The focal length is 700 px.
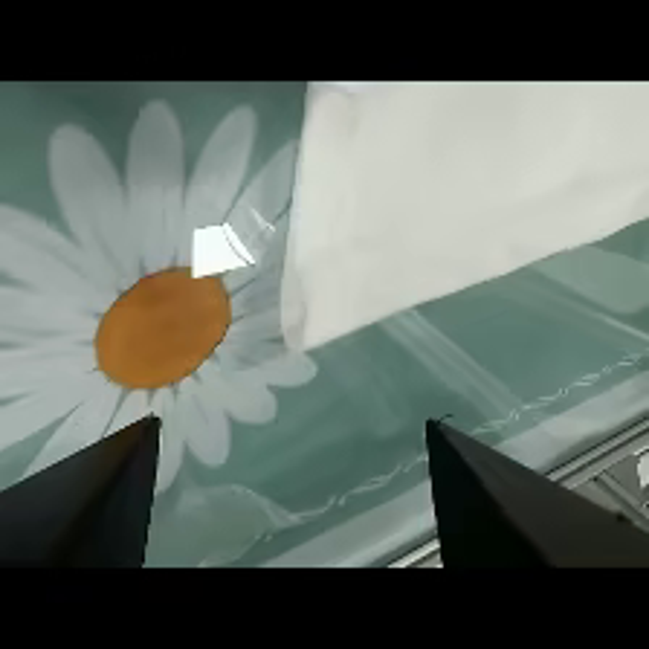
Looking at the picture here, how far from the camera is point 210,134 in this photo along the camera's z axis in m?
0.164

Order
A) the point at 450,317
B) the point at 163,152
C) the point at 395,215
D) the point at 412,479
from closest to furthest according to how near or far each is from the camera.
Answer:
the point at 163,152, the point at 395,215, the point at 450,317, the point at 412,479

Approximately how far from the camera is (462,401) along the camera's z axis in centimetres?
30.1

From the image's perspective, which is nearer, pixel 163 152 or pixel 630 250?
pixel 163 152

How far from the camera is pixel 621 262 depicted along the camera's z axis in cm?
31.2

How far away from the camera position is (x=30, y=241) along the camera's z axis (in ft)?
0.502

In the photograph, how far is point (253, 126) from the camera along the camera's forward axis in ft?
0.554

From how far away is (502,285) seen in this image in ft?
0.880

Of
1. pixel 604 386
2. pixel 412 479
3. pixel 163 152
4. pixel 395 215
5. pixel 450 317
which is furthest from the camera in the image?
pixel 604 386

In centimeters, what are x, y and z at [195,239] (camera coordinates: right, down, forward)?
(-2.7, -2.5, 17.7)

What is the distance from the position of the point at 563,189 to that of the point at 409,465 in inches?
5.16

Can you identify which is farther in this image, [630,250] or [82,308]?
[630,250]

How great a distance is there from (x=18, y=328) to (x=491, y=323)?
183 mm

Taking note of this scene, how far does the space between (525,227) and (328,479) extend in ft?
0.401

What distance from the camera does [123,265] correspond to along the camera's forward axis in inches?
6.66

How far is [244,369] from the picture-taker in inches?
8.40

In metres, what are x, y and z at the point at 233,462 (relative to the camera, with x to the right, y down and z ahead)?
(-0.023, 0.043, 0.236)

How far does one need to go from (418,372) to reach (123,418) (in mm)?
120

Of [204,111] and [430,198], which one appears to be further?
[430,198]

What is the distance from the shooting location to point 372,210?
0.678 ft

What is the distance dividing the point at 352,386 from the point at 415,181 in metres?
0.078

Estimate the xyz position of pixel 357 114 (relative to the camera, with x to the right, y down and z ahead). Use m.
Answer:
(0.015, -0.059, 0.185)
